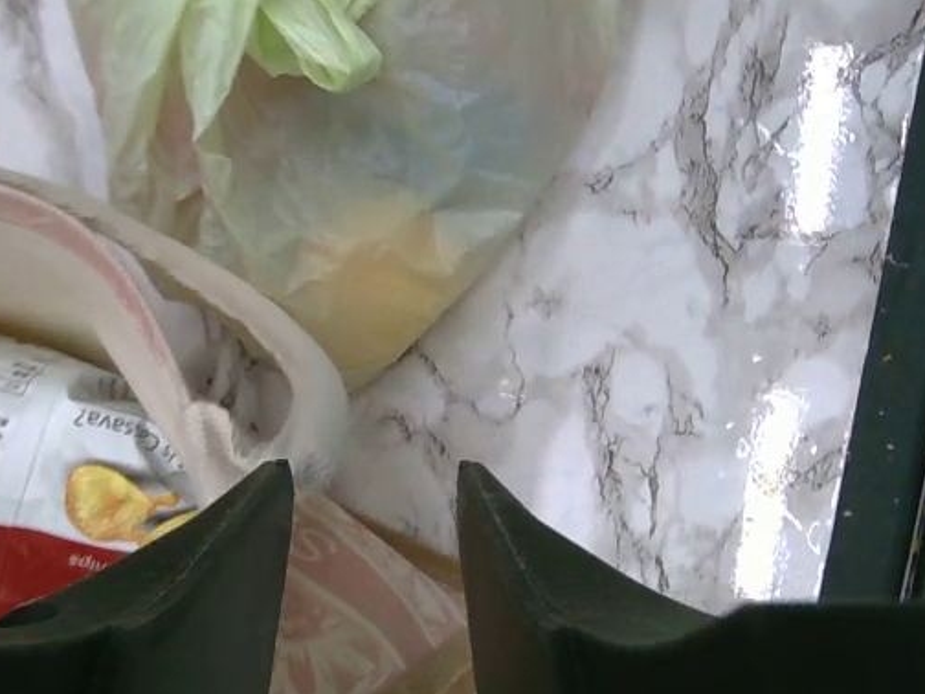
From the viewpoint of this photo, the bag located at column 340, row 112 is 0.268 m away.
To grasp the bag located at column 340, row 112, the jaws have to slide left.
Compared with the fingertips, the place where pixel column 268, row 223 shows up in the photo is higher.
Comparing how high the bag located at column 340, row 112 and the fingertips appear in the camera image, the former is higher.
